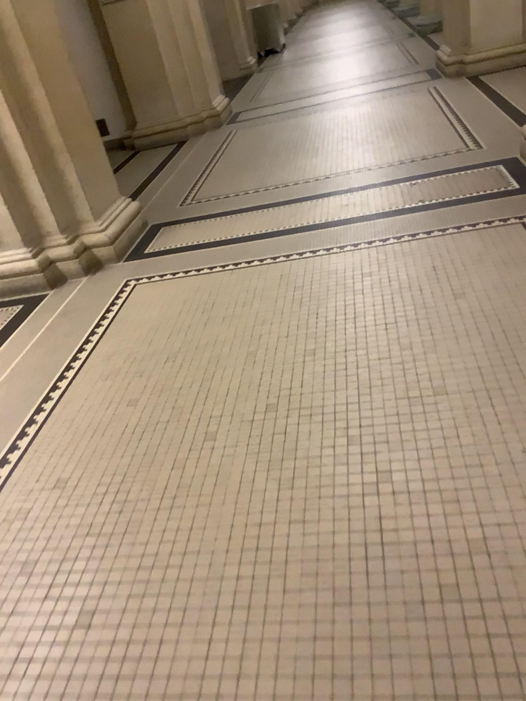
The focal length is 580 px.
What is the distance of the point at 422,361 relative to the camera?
7.29 ft

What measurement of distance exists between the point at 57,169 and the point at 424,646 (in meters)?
3.42

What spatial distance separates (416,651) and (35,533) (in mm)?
1242

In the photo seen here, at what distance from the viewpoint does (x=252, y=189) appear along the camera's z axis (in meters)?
4.71

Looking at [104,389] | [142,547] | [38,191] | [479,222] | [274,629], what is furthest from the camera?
[38,191]

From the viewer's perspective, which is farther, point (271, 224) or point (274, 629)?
point (271, 224)

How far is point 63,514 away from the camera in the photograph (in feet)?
6.36

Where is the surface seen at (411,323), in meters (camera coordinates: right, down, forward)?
(0.64, -0.09, 2.47)

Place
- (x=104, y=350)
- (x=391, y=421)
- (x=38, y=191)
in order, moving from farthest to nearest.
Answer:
1. (x=38, y=191)
2. (x=104, y=350)
3. (x=391, y=421)

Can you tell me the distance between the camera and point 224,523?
1.75 m

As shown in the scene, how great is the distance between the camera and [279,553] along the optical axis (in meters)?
1.61

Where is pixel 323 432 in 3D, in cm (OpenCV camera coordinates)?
(21, 31, 200)

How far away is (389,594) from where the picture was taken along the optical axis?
1432 millimetres

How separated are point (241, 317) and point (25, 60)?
2040 mm

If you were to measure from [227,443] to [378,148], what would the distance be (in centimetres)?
368

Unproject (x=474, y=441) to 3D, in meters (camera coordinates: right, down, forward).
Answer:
(0.66, 0.31, 1.80)

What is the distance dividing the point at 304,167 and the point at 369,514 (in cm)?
385

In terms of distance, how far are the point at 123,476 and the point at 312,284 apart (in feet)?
4.78

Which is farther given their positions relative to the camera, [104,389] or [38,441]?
[104,389]

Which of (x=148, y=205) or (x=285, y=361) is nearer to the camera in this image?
(x=285, y=361)

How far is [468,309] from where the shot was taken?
245cm

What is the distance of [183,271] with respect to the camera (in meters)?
3.55

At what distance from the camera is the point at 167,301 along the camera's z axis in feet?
10.6
